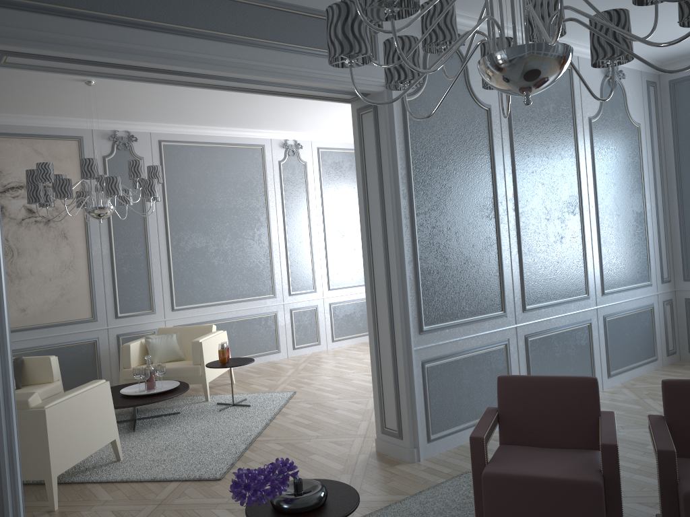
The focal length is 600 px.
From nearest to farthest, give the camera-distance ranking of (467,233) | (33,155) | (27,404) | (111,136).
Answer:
(27,404), (467,233), (33,155), (111,136)

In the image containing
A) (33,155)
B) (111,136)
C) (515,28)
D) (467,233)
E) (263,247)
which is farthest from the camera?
(263,247)

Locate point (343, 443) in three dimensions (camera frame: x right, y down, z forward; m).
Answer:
(-0.01, 1.29, 3.94)

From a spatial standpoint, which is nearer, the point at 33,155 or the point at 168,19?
the point at 168,19

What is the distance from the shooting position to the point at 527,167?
4.28 metres

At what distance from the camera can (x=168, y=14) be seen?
2.72 meters

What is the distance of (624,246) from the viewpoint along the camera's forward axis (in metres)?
5.04

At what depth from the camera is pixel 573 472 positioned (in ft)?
7.60

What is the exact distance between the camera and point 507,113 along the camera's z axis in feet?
6.03

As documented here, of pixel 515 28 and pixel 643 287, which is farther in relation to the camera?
pixel 643 287

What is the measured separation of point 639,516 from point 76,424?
118 inches

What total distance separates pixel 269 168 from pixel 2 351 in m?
5.12

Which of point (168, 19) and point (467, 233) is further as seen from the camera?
point (467, 233)

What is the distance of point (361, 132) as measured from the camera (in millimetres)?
3675

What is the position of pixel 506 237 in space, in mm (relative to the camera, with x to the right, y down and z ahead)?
(1108, -70, 4102)

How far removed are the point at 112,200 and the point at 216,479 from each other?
3.57 metres

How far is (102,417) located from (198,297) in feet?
9.39

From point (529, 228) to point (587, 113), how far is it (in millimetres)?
1248

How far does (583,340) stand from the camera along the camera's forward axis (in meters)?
4.61

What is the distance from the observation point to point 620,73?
5053mm

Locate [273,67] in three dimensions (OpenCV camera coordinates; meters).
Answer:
(-0.36, -0.92, 3.04)

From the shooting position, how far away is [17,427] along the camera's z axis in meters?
2.37

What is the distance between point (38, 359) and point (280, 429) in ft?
7.45
